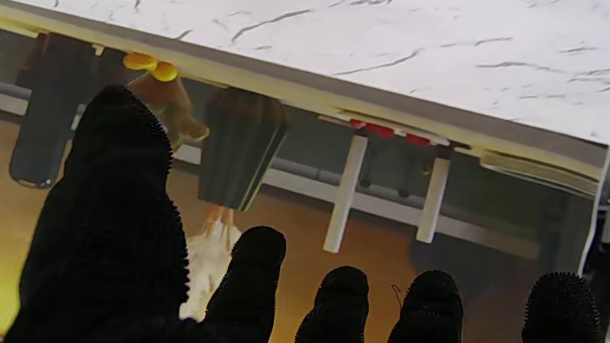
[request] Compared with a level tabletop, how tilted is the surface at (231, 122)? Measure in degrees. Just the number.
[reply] 86
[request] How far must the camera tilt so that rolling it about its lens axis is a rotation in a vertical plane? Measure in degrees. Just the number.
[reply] 5
